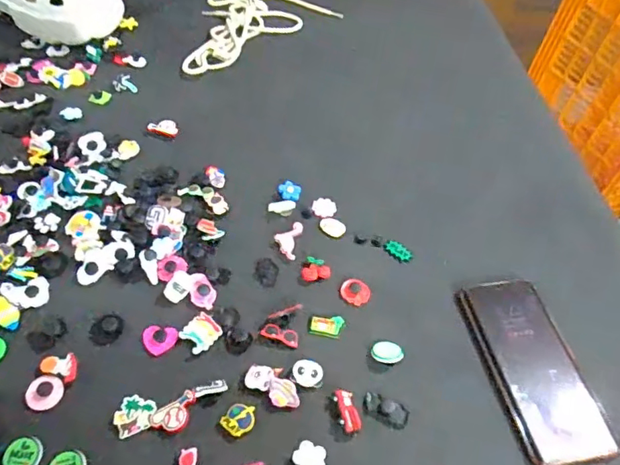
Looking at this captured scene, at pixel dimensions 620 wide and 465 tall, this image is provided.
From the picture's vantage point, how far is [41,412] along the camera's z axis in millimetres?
389

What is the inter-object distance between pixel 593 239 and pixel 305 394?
0.342 meters

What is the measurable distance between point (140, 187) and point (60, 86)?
0.215 meters

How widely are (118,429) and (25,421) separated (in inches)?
2.67

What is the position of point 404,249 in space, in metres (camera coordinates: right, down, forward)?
(0.093, 0.016, 0.515)

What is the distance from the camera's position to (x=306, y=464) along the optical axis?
1.235 feet

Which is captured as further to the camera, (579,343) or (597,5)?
(597,5)

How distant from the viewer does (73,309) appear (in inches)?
17.61

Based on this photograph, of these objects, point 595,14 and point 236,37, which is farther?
point 595,14

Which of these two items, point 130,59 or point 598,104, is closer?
point 130,59

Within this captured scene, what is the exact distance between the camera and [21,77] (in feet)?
2.111

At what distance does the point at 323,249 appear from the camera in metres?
0.509

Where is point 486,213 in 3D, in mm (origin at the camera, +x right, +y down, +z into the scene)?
(190, -21, 561)

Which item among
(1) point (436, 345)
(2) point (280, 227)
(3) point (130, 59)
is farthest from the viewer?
(3) point (130, 59)

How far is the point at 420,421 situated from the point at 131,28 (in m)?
0.640

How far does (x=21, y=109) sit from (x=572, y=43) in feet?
4.522

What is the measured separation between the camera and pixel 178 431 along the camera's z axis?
0.384 meters

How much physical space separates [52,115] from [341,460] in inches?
19.72

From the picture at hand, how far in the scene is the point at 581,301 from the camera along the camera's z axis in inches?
19.54

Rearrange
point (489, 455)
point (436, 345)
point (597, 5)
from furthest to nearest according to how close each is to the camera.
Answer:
point (597, 5) → point (436, 345) → point (489, 455)

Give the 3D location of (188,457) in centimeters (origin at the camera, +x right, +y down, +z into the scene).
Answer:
(-8.6, 16.0, 37.1)

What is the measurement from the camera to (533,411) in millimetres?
412

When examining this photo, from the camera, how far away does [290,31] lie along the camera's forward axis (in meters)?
0.767
